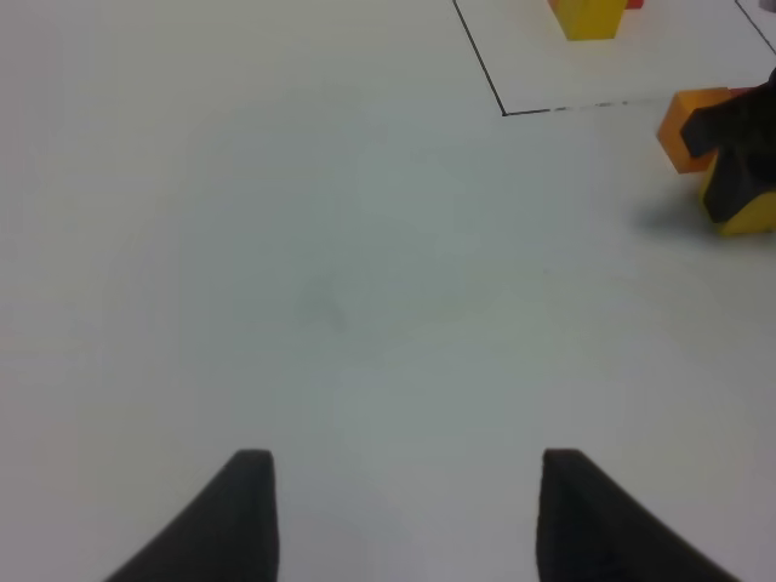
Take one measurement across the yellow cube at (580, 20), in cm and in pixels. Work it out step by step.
Real span ≈ 5.1 cm
Edge pixels: (558, 20), (620, 20)
Span in pixels = 620 − 558 = 62 px
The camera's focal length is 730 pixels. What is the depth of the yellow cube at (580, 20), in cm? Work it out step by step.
Depth = focal length × real span / span in pixels = 730 × 5.1 / 62 = 60.0 cm
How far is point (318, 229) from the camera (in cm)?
47.1
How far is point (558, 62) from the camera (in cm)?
59.4
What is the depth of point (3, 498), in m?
0.354
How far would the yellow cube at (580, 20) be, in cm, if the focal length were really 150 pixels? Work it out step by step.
Depth = focal length × real span / span in pixels = 150 × 5.1 / 62 = 12.3 cm
